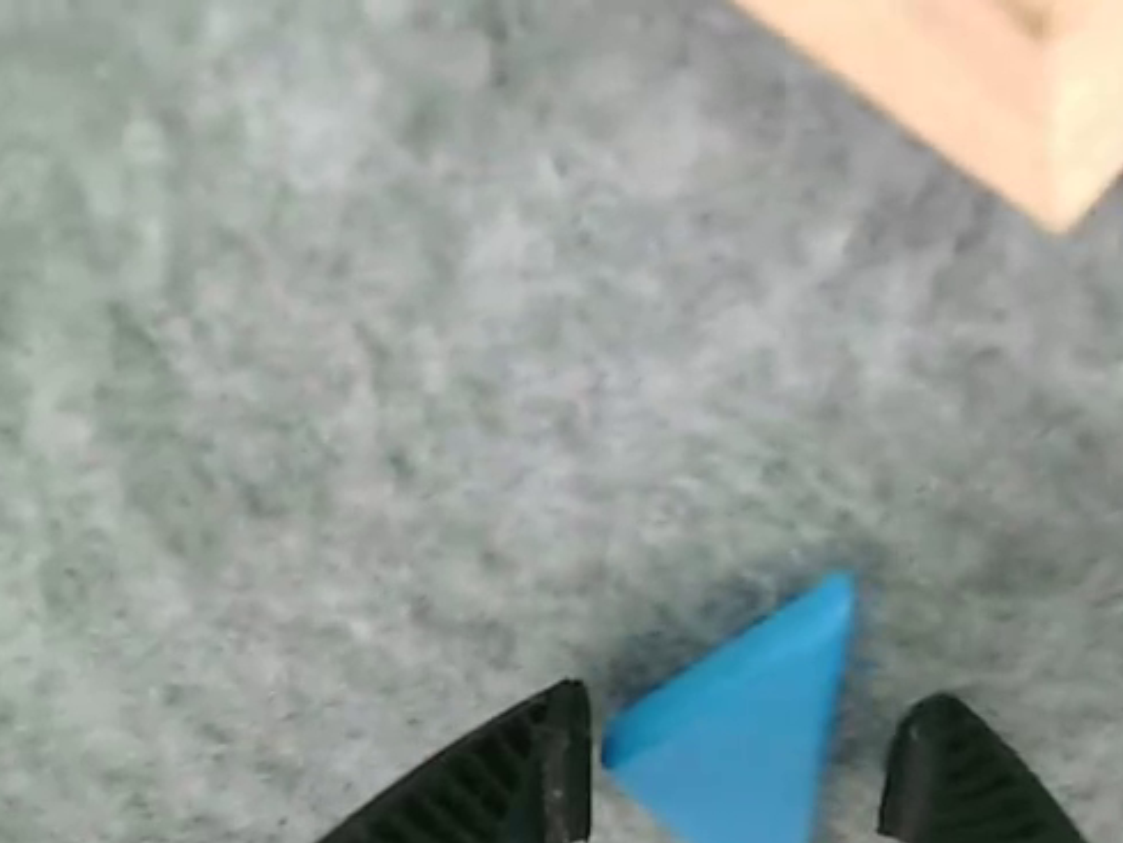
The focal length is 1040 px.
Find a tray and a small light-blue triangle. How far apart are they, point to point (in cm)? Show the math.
Tray: at (1007, 70), depth ≈ 8.3 cm
Small light-blue triangle: at (736, 770), depth ≈ 12.2 cm
Gap in the image plane ≈ 6.6 cm
Depth gap = 12.2 − 8.3 = 3.9 cm
Straight-line distance = √(gap in the image plane² + depth gap²) = √(6.6² + 3.9²) = 7.7 cm
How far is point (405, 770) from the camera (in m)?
0.14
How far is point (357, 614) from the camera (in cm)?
12.4
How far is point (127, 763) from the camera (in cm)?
14.0
